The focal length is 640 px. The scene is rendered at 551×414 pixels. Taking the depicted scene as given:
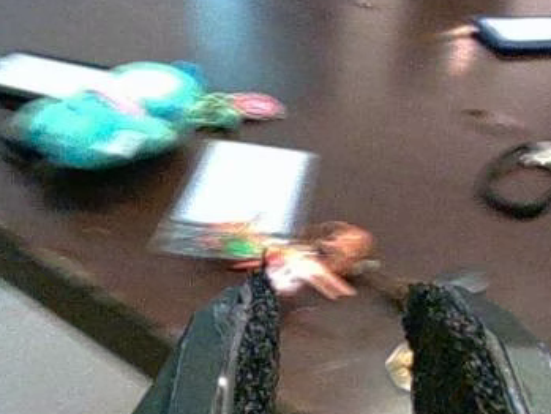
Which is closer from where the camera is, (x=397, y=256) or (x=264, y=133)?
(x=397, y=256)

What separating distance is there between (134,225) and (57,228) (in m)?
0.033

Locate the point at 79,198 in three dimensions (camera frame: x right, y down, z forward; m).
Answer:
(-0.090, -0.004, 0.296)

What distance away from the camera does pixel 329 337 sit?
229mm

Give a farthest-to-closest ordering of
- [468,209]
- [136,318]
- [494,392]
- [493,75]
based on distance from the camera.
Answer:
[493,75] > [468,209] > [136,318] > [494,392]

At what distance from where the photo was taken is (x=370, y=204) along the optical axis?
30.6cm

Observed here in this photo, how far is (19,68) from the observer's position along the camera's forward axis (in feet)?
1.337

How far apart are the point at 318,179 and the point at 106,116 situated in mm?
107

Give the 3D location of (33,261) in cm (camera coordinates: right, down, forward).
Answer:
(-10.0, 2.3, 26.7)

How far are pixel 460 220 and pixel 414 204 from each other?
0.90 inches

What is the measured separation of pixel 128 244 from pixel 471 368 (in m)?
0.207

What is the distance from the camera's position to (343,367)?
0.712ft

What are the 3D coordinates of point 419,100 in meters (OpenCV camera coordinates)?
(0.092, -0.068, 0.409)

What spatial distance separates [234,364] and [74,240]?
8.01 inches

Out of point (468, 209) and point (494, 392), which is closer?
point (494, 392)

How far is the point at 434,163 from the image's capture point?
343mm

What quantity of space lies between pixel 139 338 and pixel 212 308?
0.159 metres

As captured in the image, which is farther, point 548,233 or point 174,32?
point 174,32

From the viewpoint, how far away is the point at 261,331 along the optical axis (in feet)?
0.310

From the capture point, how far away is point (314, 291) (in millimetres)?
250

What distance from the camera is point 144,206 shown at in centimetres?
29.3

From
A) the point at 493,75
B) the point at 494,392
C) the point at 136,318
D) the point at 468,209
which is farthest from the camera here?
the point at 493,75

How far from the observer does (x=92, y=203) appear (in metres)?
0.294
